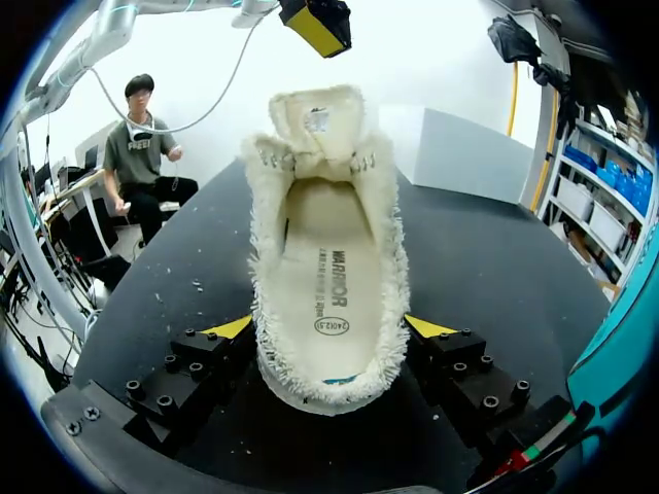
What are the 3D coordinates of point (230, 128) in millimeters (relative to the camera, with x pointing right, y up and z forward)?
(-739, 863, 1327)

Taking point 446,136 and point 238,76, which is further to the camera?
point 238,76

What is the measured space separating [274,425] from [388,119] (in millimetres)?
616

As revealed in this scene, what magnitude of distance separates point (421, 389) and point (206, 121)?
72.25 inches

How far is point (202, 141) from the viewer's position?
1358 millimetres

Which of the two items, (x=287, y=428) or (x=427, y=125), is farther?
(x=427, y=125)

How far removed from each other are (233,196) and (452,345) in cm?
30.6

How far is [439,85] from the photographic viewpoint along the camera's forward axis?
1.13 m

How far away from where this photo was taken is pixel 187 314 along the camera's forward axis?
0.12 m

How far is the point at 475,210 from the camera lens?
0.29 m

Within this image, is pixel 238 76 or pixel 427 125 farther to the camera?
pixel 238 76

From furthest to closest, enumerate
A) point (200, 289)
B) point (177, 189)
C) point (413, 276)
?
point (177, 189) → point (413, 276) → point (200, 289)

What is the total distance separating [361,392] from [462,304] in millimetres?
120

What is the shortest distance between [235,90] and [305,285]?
166.3 centimetres

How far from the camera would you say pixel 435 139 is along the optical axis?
1.002ft

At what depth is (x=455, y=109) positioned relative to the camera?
1.22 meters

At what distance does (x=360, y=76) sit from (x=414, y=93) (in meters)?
0.40

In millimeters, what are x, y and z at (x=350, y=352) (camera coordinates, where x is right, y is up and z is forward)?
(9, -49, 90)

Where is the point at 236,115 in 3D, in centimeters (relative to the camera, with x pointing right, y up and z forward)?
(-67.8, 93.3, 127.4)

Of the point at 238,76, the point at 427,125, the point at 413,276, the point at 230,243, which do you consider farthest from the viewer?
the point at 238,76

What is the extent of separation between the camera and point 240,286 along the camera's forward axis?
15.0 centimetres

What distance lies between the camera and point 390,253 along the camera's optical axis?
100mm

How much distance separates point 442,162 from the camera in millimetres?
328
